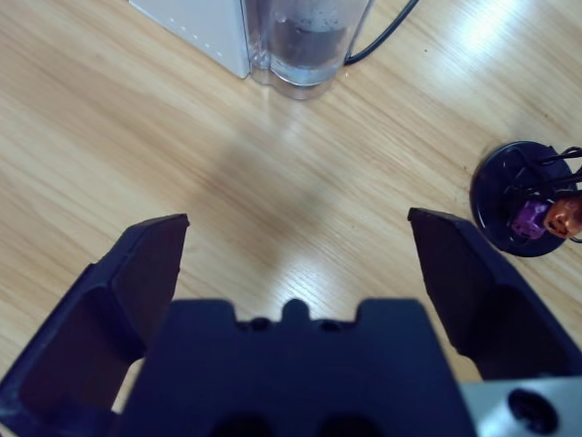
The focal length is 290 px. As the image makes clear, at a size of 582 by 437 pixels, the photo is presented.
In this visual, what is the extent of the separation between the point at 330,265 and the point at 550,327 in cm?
20.7

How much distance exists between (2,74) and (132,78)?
0.116m

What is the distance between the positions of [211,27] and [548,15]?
13.57 inches

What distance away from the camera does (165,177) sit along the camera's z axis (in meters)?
0.262

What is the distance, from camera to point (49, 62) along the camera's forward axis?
261 mm

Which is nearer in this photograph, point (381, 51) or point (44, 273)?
point (44, 273)

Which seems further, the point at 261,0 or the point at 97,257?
the point at 97,257

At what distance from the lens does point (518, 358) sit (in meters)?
0.070

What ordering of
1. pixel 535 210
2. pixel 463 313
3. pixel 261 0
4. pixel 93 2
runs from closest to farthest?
pixel 463 313, pixel 261 0, pixel 535 210, pixel 93 2

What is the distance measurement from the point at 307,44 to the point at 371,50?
113 millimetres

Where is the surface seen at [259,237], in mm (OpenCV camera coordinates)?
(-28, 17, 264)

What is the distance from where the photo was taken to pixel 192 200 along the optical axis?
26.2cm

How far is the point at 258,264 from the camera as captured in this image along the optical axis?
26.2cm

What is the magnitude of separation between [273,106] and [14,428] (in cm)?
26.6

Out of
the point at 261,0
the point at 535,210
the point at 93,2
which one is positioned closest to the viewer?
the point at 261,0

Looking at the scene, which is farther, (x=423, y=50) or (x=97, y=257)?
(x=423, y=50)

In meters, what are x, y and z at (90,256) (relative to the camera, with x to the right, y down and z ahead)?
(-0.171, 0.033, 0.252)

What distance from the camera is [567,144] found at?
0.957 ft

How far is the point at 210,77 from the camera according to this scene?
0.271 m

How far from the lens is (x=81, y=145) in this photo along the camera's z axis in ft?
0.848

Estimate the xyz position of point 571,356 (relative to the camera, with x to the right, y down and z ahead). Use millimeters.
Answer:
(57, 28, 56)

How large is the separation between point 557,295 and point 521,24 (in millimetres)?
276

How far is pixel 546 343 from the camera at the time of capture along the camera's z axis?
0.203 feet
